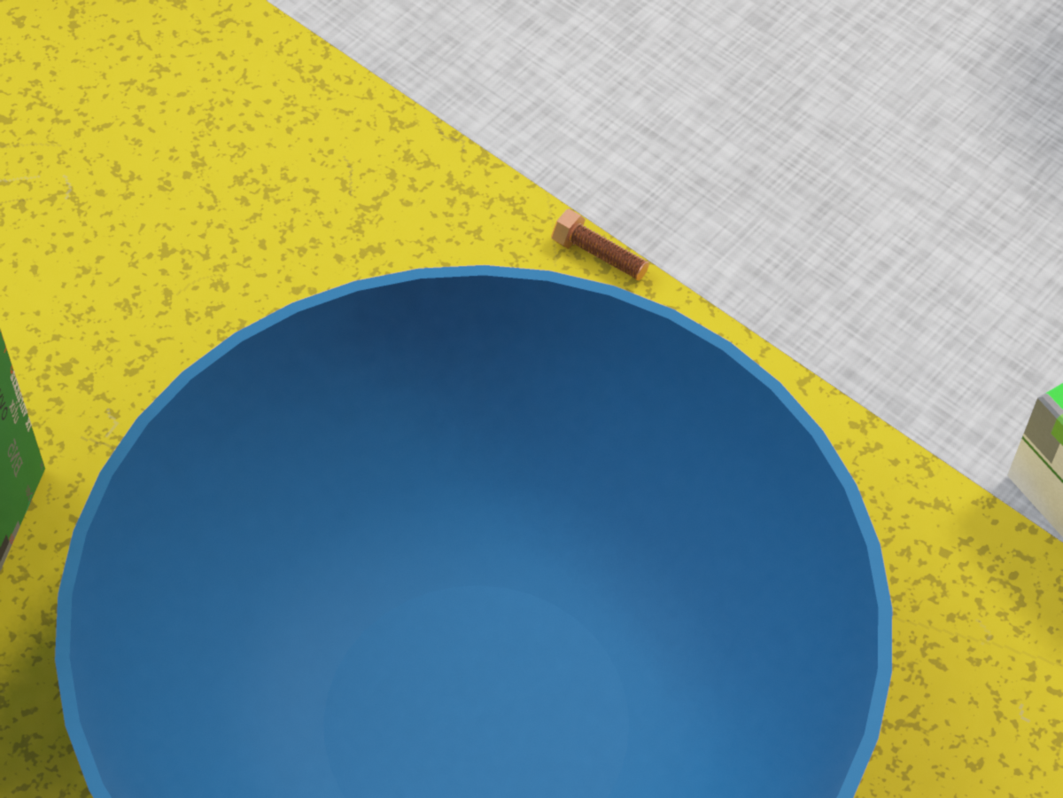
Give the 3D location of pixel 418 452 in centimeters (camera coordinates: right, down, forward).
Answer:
(-2.8, 1.3, 53.5)

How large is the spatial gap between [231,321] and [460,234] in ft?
0.221

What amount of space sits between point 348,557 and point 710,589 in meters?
0.088

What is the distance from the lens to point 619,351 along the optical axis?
1.701ft

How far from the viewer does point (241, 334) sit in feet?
1.644

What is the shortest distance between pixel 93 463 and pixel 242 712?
8.7 centimetres

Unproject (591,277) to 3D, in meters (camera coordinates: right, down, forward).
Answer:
(0.016, -0.033, 0.592)

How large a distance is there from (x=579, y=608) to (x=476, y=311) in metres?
0.077

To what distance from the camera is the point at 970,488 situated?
558 mm

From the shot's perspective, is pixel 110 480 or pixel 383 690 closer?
pixel 110 480

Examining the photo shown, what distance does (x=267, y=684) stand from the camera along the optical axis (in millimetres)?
515

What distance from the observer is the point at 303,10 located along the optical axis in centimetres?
64.2

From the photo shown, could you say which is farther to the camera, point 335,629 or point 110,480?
point 335,629

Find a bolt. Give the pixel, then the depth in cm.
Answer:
[596, 245], 58.9 cm

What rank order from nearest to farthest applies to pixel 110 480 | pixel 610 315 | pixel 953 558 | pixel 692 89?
1. pixel 110 480
2. pixel 610 315
3. pixel 953 558
4. pixel 692 89

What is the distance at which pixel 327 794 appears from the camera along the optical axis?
0.504 meters

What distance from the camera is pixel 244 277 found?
1.933 feet

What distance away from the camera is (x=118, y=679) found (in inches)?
18.79
